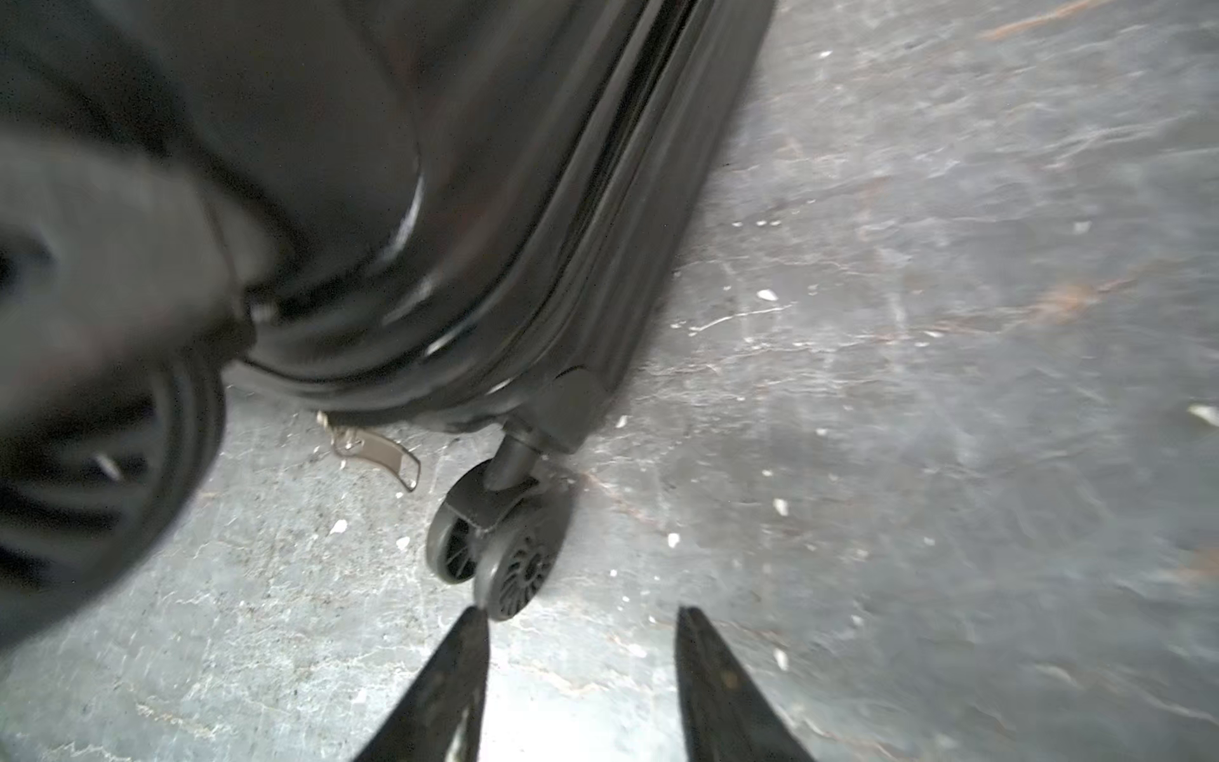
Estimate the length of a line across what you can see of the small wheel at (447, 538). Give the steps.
Actual size ≈ 3.1 cm
Endpoints: (445, 505), (452, 583)
Apparent size = √((452 − 445)² + (583 − 505)²) = 78 px
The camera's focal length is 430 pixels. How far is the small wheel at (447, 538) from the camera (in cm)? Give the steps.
Depth = focal length × actual size ÷ apparent size = 430 × 3.1 ÷ 78 = 17.1 cm
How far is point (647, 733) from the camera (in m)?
0.178
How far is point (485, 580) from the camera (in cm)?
16.1
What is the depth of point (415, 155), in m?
0.087
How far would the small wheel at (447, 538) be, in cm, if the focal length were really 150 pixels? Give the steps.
Depth = focal length × actual size ÷ apparent size = 150 × 3.1 ÷ 78 = 6.0 cm
